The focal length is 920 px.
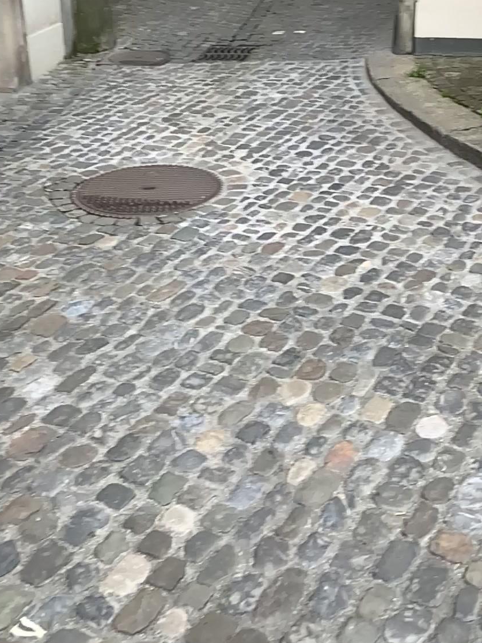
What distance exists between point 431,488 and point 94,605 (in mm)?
858

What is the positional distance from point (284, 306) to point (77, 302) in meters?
0.74

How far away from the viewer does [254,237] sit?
373 centimetres

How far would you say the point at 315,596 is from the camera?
2.01m

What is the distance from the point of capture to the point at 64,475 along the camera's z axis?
2.40m

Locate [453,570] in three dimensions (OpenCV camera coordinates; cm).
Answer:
(46, 54, 207)

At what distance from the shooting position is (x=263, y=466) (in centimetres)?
241

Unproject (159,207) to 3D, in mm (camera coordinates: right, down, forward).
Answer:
(-364, -509, 4070)

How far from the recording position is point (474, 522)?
2194mm

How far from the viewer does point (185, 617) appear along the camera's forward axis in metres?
1.96

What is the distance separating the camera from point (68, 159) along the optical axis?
4687 mm

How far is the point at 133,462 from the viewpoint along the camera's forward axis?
2.44 metres

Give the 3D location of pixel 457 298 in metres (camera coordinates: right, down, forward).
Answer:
(0.75, -0.08, 3.20)

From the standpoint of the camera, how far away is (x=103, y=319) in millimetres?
3154
